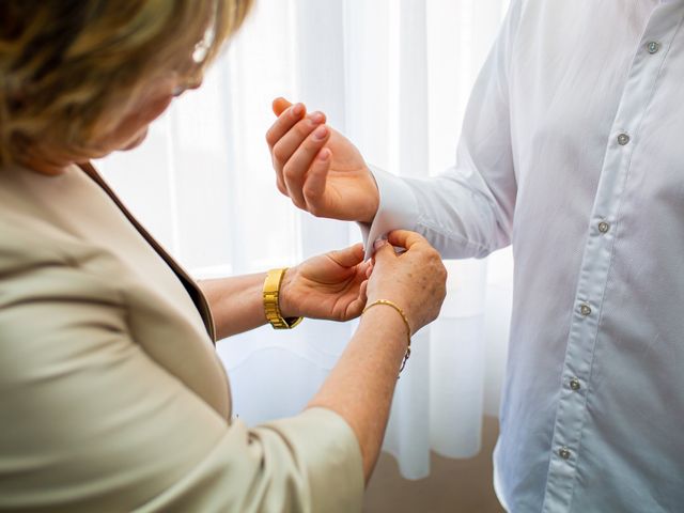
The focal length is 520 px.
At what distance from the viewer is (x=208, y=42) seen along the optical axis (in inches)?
19.1

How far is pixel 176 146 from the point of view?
3.92ft

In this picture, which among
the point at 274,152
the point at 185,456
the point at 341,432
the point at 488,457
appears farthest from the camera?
the point at 488,457

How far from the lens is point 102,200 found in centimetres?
56

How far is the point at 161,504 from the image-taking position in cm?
40

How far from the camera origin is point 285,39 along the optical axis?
1222 millimetres

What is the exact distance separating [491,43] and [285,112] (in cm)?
78

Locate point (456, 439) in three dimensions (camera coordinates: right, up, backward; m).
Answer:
(0.33, -0.52, -1.48)

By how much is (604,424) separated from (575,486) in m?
0.12

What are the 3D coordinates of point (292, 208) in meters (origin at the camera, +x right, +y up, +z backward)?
(-0.12, 0.12, -1.31)

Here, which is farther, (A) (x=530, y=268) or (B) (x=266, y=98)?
(B) (x=266, y=98)

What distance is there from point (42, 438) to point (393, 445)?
4.12 ft

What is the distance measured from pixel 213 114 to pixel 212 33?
0.77 meters

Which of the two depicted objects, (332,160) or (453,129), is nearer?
(332,160)

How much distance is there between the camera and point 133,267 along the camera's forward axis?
0.48 meters

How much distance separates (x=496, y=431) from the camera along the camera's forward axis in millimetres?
1619

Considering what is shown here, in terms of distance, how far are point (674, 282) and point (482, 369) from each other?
816mm

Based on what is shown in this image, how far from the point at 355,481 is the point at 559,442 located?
0.45m

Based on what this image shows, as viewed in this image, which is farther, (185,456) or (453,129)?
(453,129)

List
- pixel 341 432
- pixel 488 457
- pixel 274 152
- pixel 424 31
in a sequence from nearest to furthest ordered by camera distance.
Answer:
1. pixel 341 432
2. pixel 274 152
3. pixel 424 31
4. pixel 488 457

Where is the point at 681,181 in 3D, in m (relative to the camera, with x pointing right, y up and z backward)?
(0.43, 0.10, -0.66)

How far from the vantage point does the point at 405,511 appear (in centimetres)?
157

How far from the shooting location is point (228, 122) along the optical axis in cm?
120
